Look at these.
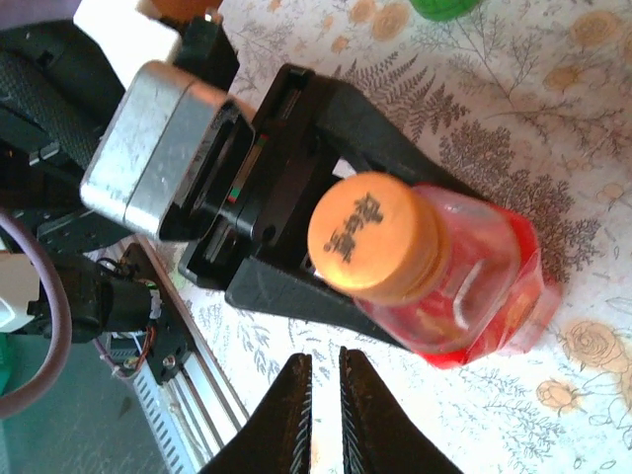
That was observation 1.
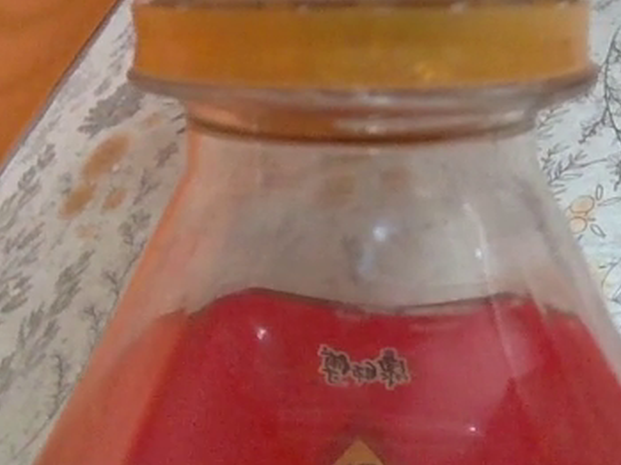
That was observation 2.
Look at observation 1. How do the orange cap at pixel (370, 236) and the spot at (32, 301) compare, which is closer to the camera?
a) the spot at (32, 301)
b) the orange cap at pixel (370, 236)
b

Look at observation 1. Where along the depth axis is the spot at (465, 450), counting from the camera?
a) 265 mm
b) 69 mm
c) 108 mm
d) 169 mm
a

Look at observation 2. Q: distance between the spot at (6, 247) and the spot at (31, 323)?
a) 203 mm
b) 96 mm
b

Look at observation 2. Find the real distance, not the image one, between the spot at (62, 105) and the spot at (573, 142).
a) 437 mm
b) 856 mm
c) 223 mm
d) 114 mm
a

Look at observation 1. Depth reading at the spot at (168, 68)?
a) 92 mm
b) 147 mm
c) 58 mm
a

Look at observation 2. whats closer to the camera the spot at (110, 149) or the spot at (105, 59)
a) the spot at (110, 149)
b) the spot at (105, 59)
a

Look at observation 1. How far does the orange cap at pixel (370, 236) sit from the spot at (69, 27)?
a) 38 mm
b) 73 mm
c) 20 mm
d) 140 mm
d

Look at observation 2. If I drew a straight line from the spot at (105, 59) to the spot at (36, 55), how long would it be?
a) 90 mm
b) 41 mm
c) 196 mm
a

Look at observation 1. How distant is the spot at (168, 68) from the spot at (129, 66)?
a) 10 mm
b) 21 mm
b

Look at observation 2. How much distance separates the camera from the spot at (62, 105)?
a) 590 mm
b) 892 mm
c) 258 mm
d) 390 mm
a

